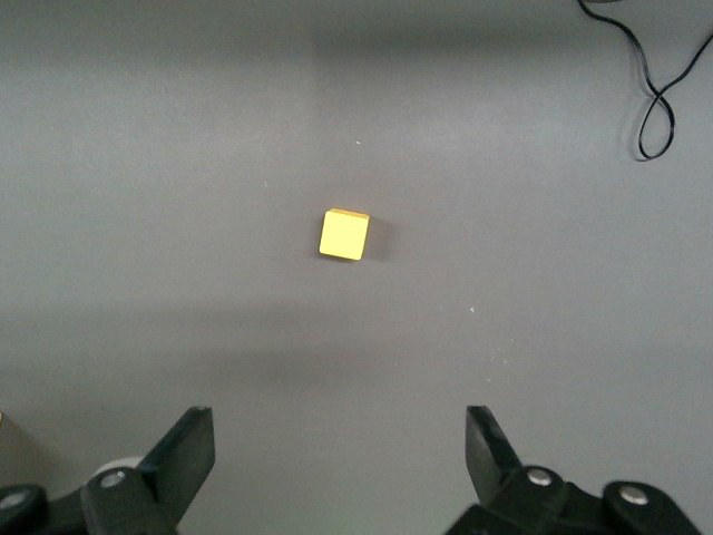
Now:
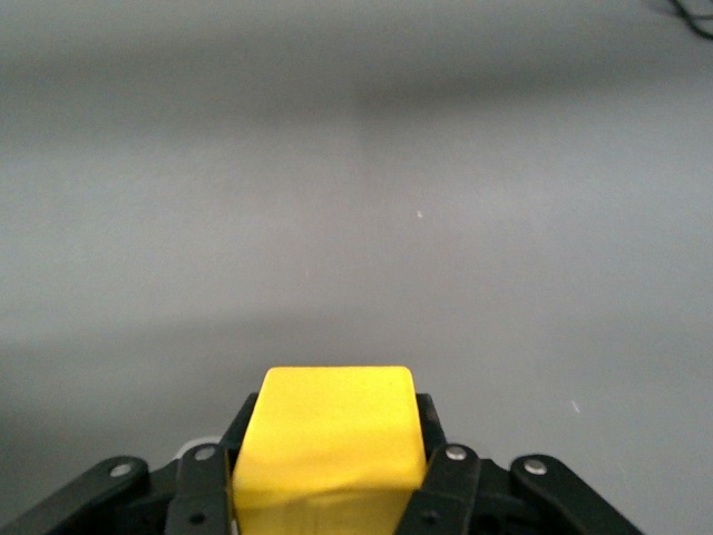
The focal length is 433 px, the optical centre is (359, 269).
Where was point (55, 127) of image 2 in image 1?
[64, 45]
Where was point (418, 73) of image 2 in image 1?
[366, 25]
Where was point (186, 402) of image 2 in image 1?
[162, 286]
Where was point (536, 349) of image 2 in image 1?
[445, 262]
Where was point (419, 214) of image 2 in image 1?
[359, 143]
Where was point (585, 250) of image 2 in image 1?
[489, 184]
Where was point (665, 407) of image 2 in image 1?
[543, 317]
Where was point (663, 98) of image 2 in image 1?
[560, 64]
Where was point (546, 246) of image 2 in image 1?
[458, 178]
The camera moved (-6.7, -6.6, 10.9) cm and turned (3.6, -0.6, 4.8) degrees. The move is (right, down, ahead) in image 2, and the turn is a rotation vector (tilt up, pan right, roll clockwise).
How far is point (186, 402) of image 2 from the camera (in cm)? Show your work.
In image 1: (162, 286)
Lens distortion: small
With the camera's turn undone = (162, 286) rotated by (-3.6, 0.6, -4.8) degrees = (170, 329)
Disparity in y = 329 - 402 = -73 px
Pixels from centre = 329 - 269 = 60 px
Depth = (focal length * move down - pixels from centre * move ahead) / disparity = (433 * (-6.6) - 60 * 10.9) / (-73) = (-2857.8 - 654) / (-73) = -3511.8 / (-73) = 48.1 cm
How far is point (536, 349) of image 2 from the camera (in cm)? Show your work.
In image 1: (445, 262)
Lens distortion: small
With the camera's turn undone = (445, 262) rotated by (-3.6, 0.6, -4.8) degrees = (450, 282)
Disparity in x = 450 - 536 = -86 px
Pixels from centre = 450 - 359 = 91 px
Depth = (focal length * move right - pixels from centre * move ahead) / disparity = (433 * (-6.7) - 91 * 10.9) / (-86) = (-2901.1 - 991.9) / (-86) = -3893 / (-86) = 45.3 cm
